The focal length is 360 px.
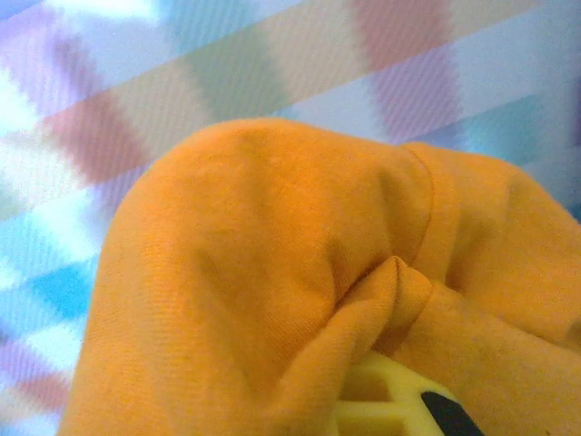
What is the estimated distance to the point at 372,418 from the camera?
57 millimetres

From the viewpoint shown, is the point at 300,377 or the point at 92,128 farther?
the point at 92,128

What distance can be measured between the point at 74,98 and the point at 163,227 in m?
0.39

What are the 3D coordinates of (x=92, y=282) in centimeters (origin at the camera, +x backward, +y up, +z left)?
(-49.5, -8.8, 27.1)

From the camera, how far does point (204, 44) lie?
1.175 feet

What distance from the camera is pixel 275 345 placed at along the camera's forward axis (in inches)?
2.88

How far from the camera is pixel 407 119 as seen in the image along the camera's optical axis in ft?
1.34

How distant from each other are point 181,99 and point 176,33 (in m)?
0.06

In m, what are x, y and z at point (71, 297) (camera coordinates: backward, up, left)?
(-0.507, -0.112, 0.308)

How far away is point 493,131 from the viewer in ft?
1.39

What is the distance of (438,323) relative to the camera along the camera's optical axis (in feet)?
0.32

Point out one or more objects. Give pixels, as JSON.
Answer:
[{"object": "orange cloth", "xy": [272, 273]}]

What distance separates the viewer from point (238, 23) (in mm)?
351

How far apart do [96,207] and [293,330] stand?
43.5cm

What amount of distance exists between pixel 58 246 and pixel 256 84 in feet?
1.09

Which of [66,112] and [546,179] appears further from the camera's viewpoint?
[546,179]

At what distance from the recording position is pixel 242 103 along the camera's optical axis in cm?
38.9
